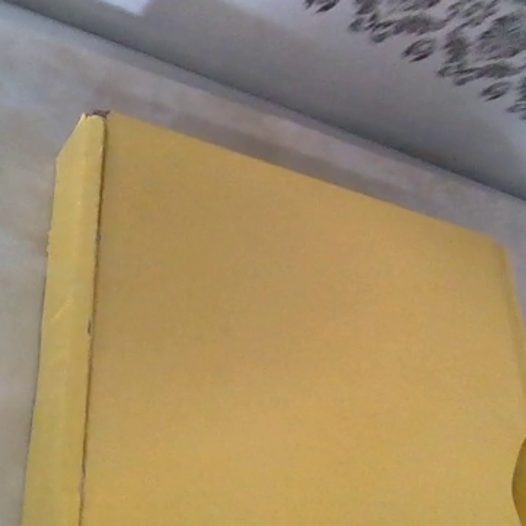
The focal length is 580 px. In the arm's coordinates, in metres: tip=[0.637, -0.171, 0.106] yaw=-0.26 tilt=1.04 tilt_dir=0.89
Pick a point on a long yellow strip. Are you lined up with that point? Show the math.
Long yellow strip: at (60, 414)
Where the gripper would land, going straight down: (96, 479)
Gap right in the image ≈ -0.010 m
Gap up in the image ≈ 0.014 m
Image right, in the arm's axes = (cos(yaw), sin(yaw)) = (cos(-0.26), sin(-0.26)) = (0.966, -0.257)
Image up, in the arm's axes = (-sin(yaw), cos(yaw)) = (0.257, 0.966)
Move = gap right · image right + gap up · image up = -0.010 · (0.966, -0.257) + 0.014 · (0.257, 0.966) = (-0.006, 0.016) m
Goal = tip + move = (0.637, -0.171) + (-0.006, 0.016) = (0.631, -0.155) m
Length of the move = √((-0.006)² + 0.016²) = 0.017 m
Lined up (within 0.02 m)? 0.017 < 0.02, so yes
